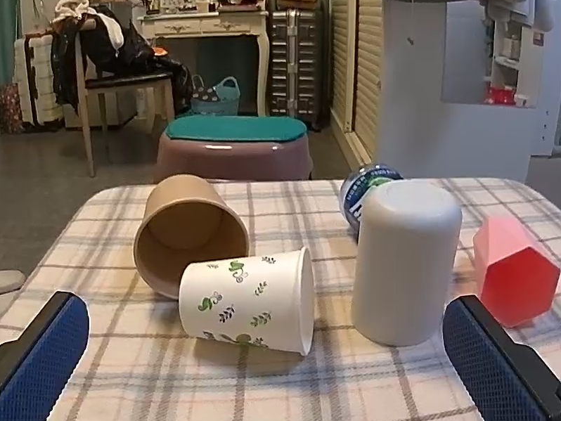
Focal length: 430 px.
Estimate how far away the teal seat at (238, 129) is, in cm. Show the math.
Actual span: about 31.0 cm
Opposite edges: (167, 127), (306, 131)
Span in pixels = sqrt((306 - 167)^2 + (131 - 127)^2) = 139 px
Depth = focal length * actual span / span in pixels = 430 * 31.0 / 139 = 95.9 cm
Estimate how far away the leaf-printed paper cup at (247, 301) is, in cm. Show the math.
Actual span: about 5.8 cm
Opposite edges: (241, 257), (253, 346)
Span in pixels = sqrt((253 - 241)^2 + (346 - 257)^2) = 90 px
Depth = focal length * actual span / span in pixels = 430 * 5.8 / 90 = 27.7 cm
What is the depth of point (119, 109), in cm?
264.3
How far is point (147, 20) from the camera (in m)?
2.35
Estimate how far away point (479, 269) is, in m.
0.31
